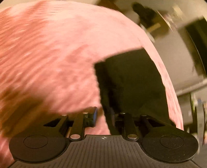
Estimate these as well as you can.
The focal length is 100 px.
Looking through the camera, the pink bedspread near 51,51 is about 14.5 cm away.
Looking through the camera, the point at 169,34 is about 135.3 cm away.
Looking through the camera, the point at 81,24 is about 21.0 cm away.
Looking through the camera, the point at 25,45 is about 11.4 cm away.
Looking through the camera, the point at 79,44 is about 18.7 cm away.
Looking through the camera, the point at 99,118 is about 15.8 cm away.
